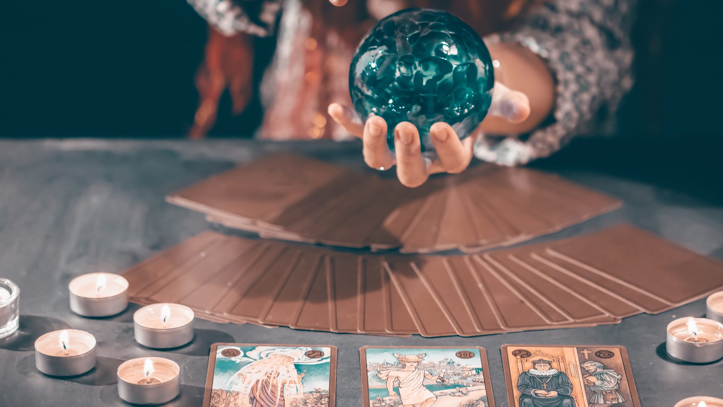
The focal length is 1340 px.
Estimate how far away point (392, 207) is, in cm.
108.8
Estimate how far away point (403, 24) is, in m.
0.90
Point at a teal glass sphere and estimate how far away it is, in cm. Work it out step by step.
Location: (423, 73)
Opposite edges: (353, 63), (492, 83)
Size in the image = √((492 − 353)² + (83 − 63)²) = 140 px
Actual size ≈ 9.5 cm
Distance from the camera = focal length × actual size ÷ size in the image = 1340 × 9.5 ÷ 140 = 90.9 cm
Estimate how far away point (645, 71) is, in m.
1.46
